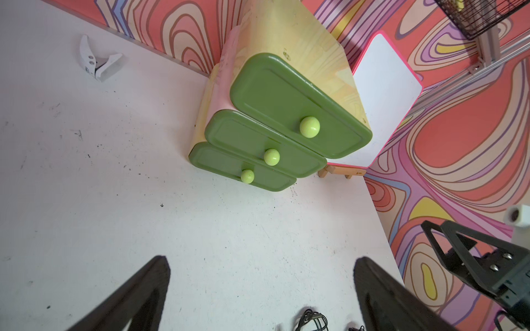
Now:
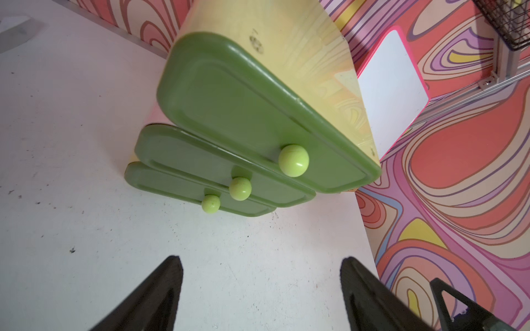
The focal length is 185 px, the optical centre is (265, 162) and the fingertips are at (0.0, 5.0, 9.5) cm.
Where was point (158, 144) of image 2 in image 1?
[221, 125]
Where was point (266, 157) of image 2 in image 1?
[290, 128]
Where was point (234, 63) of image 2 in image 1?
[278, 67]
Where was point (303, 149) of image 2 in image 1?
[316, 119]
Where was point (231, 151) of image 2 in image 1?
[268, 125]
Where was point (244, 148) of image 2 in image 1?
[276, 123]
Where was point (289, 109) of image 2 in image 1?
[307, 92]
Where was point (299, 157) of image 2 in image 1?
[313, 123]
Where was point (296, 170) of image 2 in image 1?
[311, 132]
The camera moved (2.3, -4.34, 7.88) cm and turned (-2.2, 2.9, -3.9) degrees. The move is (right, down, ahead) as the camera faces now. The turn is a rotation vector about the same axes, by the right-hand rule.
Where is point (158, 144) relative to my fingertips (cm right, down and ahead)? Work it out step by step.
Same point in image 1: (221, 125)
Lens distortion: small
Corrected for the turn = (221, 125) rotated by (2.2, -2.9, 3.9) degrees = (213, 114)
Disparity in x = 213 - 158 = 55 px
Pixels from centre = 213 - 265 = -52 px
Depth = (focal length * move right - pixels from centre * move ahead) / disparity = (185 * 2.3 - (-52) * 7.88) / 55 = (425.5 - (-409.76)) / 55 = 835.26 / 55 = 15.2 cm
Right of the camera = (x - centre x) * depth / focal length = (158 - 265) * 15.2 / 185 = -8.8 cm
Down from the camera = (y - centre y) * depth / focal length = (144 - 162) * 15.2 / 185 = -1.5 cm
From the fingertips = (right, down, depth) - fingertips = (-8.8, -1.5, 15.2) - (0.0, 5.0, 9.5) = (-8.8, -6.5, 5.7) cm
Would the fingertips close on that exact spot? no
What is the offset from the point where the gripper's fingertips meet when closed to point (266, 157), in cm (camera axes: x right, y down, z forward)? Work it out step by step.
Same point in image 1: (290, 128)
Lens distortion: small, but non-square pixels can throw off triangulation
Depth by eye ≈ 16.4 cm
Right of the camera = (x - centre x) * depth / focal length = (266 - 265) * 16.4 / 185 = 0.1 cm
Down from the camera = (y - centre y) * depth / focal length = (157 - 162) * 16.4 / 185 = -0.4 cm
From the fingertips = (right, down, depth) - fingertips = (0.1, -0.4, 16.4) - (0.0, 5.0, 9.5) = (0.1, -5.4, 6.9) cm
Would the fingertips close on that exact spot? no
